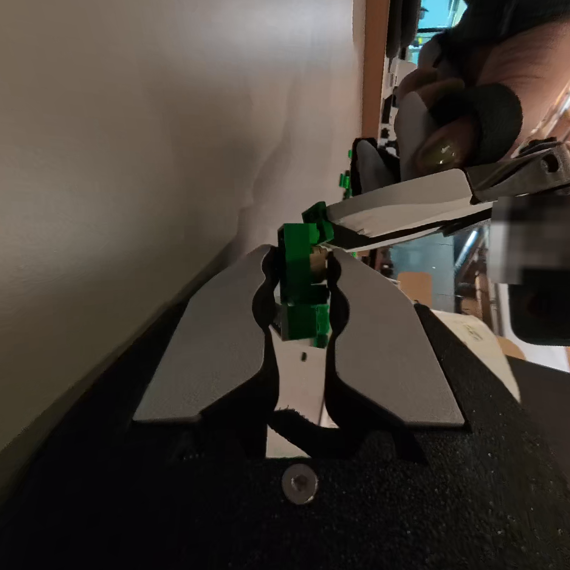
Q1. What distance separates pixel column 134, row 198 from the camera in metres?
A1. 0.078 m.

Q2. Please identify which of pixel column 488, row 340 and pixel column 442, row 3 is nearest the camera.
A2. Pixel column 488, row 340.

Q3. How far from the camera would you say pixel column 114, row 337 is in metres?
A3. 0.079 m.

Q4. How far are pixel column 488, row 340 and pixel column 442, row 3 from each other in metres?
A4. 6.566 m.

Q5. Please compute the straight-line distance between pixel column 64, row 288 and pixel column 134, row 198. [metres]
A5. 0.027 m.

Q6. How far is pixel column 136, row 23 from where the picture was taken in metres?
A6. 0.070 m.

